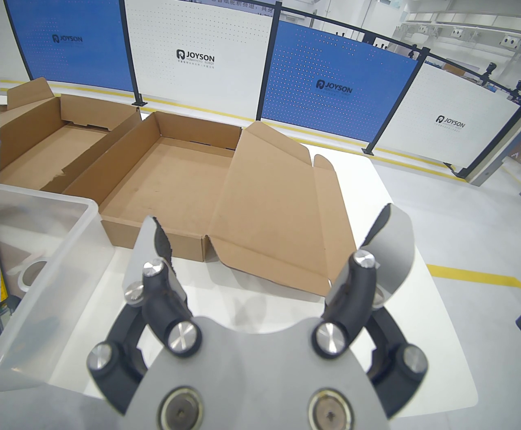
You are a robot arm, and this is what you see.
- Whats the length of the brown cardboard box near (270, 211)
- 48.1 centimeters.
